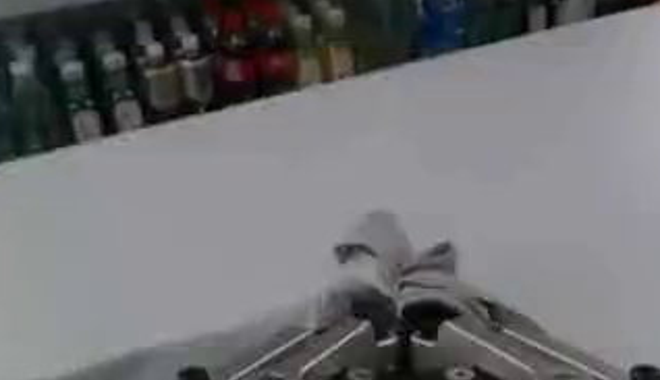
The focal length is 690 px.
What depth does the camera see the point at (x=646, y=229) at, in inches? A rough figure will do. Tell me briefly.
The point at (x=646, y=229) sits about 15 inches away.

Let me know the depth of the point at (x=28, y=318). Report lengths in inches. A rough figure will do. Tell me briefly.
Approximately 14 inches.

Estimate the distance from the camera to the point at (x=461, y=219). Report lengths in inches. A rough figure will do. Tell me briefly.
I'd estimate 16 inches.

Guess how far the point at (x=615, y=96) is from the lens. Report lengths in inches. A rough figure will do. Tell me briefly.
Depth: 20 inches.

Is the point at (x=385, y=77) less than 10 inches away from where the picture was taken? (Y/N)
N

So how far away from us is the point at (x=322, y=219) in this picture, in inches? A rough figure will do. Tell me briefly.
Looks like 16 inches.

